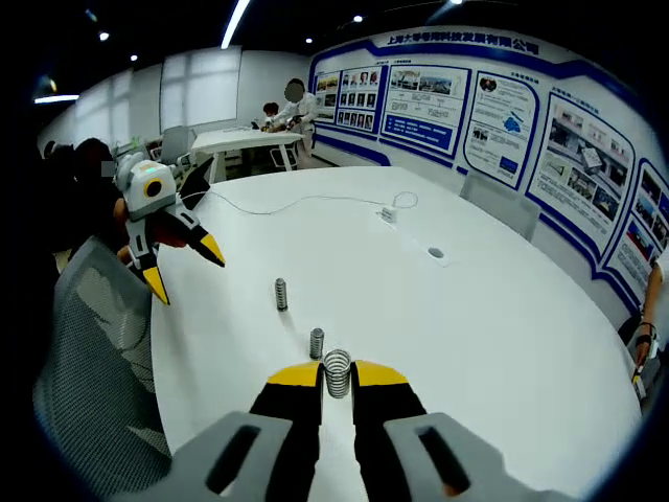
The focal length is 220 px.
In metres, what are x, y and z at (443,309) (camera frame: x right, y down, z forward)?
(0.186, 0.089, 0.353)

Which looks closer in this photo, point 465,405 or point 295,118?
point 465,405

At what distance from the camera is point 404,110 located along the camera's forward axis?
217.0 centimetres

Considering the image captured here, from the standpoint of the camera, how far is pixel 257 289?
34.5cm

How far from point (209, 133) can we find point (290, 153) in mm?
1886

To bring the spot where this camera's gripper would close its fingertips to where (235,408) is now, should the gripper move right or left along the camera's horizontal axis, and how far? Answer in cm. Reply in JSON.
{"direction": "left", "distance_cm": 12.2}

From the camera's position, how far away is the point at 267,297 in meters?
0.33

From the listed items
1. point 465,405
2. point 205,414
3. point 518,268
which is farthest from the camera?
point 518,268

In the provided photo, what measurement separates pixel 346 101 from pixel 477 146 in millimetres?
2347

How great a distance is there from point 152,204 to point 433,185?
110.7cm

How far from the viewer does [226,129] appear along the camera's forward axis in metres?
3.23

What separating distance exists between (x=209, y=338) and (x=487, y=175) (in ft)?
7.54

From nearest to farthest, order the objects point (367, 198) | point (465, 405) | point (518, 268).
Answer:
point (465, 405)
point (518, 268)
point (367, 198)

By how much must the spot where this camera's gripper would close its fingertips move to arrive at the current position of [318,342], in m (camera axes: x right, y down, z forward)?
(-0.027, 0.033, 0.111)

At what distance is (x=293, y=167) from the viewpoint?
245.1 centimetres

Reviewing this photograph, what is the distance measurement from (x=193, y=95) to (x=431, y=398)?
5.07 meters

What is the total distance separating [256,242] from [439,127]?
2340mm

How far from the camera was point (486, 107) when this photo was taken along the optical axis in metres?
1.33

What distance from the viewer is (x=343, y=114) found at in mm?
3135

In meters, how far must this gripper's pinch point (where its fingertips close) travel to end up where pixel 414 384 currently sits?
0.18

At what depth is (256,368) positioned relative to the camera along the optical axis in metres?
0.24

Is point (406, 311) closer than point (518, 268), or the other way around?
point (406, 311)

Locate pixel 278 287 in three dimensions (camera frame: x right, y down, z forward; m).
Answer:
(-0.081, 0.038, 0.288)

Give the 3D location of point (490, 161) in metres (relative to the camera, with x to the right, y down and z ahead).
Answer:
(1.421, -0.906, 1.556)

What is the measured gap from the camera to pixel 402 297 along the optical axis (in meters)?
0.37

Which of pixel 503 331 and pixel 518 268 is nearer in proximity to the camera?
pixel 503 331

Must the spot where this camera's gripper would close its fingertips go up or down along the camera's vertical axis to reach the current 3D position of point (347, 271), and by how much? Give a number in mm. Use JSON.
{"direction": "up", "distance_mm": 38}
